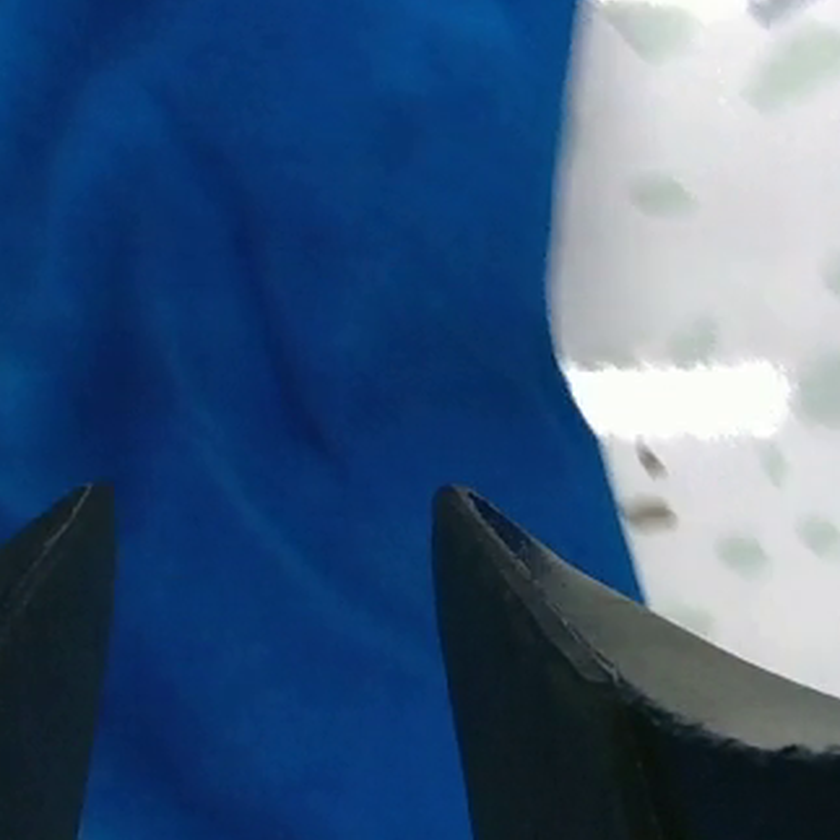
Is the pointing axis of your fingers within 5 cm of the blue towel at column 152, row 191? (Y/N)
Y
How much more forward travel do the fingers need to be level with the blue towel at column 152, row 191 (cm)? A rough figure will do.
8
